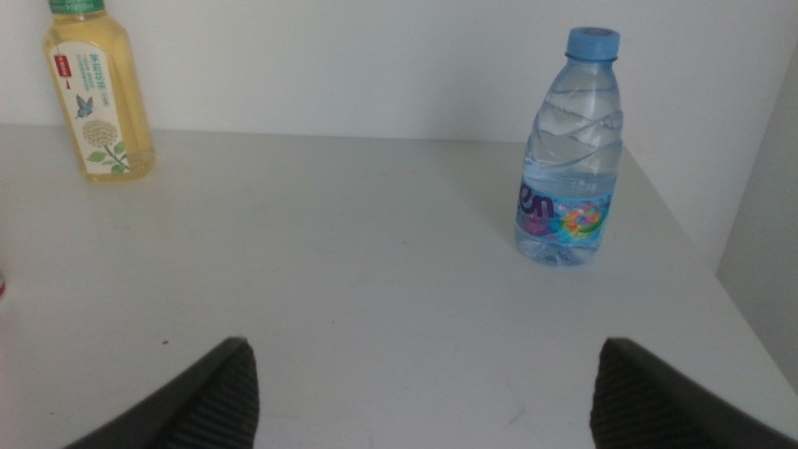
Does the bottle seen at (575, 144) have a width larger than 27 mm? yes
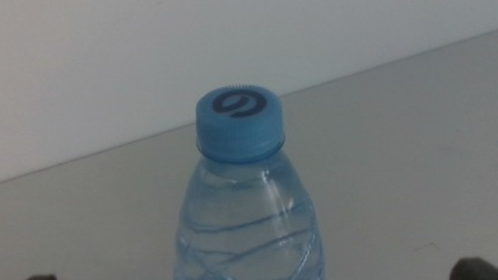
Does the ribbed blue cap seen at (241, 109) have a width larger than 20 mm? yes
